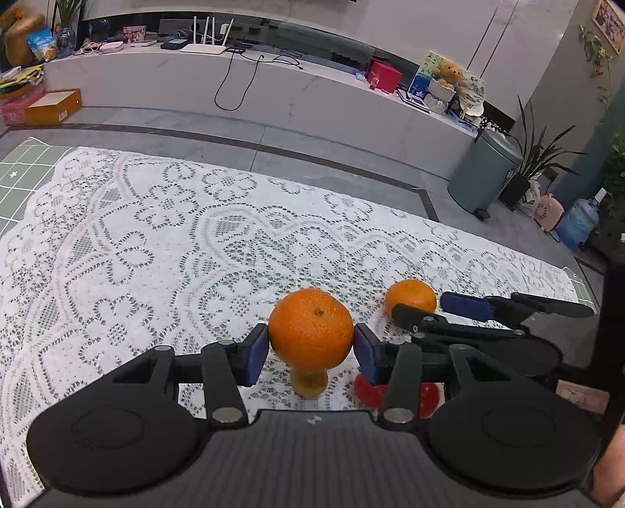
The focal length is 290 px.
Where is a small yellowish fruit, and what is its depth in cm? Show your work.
Pixel: (309, 384)
Edge pixels: (289, 383), (327, 386)
Apparent span = sqrt((327 - 289)^2 + (386 - 383)^2) = 38 px
True span: about 2.5 cm
Depth = focal length * true span / apparent span = 290 * 2.5 / 38 = 19.1 cm
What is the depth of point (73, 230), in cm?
21.2
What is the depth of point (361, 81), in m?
1.218
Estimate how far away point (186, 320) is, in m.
0.202
